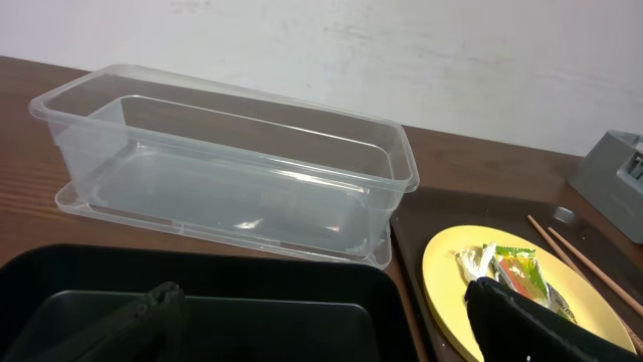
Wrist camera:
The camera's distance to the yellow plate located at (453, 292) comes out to 12.1in.
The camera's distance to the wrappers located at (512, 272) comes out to 13.1in.
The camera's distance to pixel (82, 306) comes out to 9.0in.
